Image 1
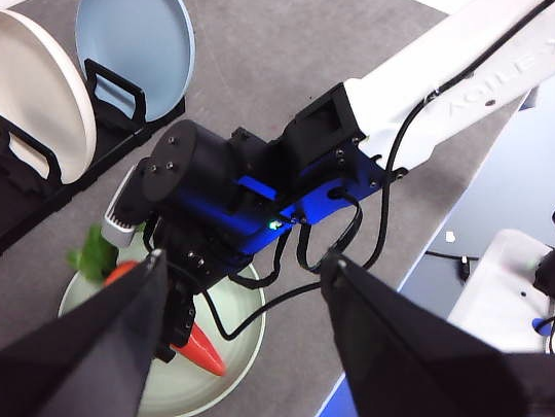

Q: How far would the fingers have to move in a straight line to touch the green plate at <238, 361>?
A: about 35.3 centimetres
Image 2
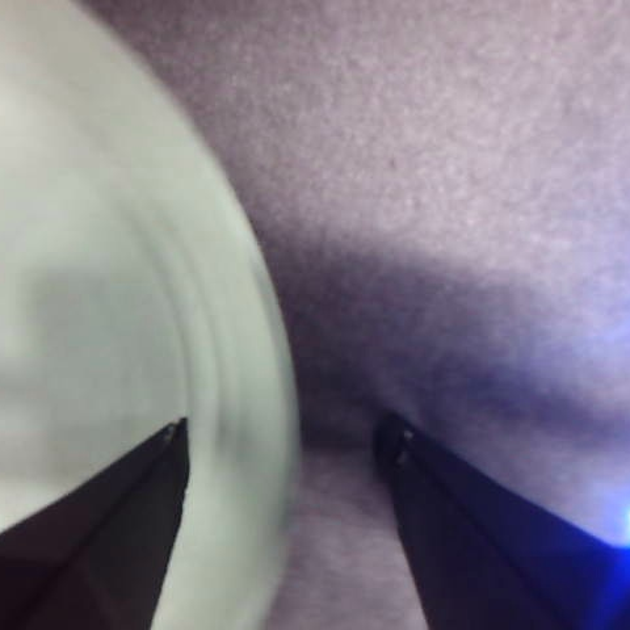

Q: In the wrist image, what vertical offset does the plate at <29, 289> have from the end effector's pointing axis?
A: up 2.9 centimetres
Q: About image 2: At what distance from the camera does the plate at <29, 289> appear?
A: about 13.8 centimetres
